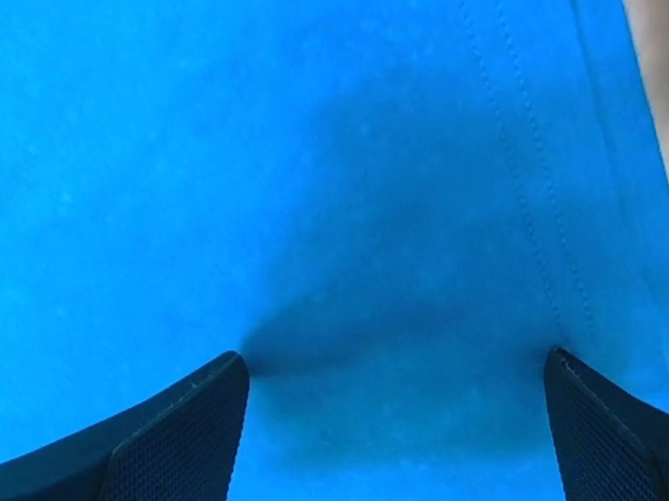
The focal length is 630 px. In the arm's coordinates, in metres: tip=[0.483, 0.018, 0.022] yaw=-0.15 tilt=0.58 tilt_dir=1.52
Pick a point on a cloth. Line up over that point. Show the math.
Cloth: pixel (223, 88)
Where the gripper would land: (392, 362)
Error right in the image ≈ -0.035 m
Error up in the image ≈ 0.064 m
Image right, in the arm's axes = (cos(yaw), sin(yaw)) = (cos(-0.15), sin(-0.15)) = (0.989, -0.149)
Image up, in the arm's axes = (-sin(yaw), cos(yaw)) = (0.149, 0.989)
Move = error right × image right + error up × image up = -0.035 × (0.989, -0.149) + 0.064 × (0.149, 0.989) = (-0.025, 0.069) m
Target = tip + move = (0.483, 0.018) + (-0.025, 0.069) = (0.458, 0.087) m
Length of the move = √((-0.025)² + 0.069²) = 0.073 m
Lined up before moving (within 0.02 m)? 0.073 ≥ 0.02, so no
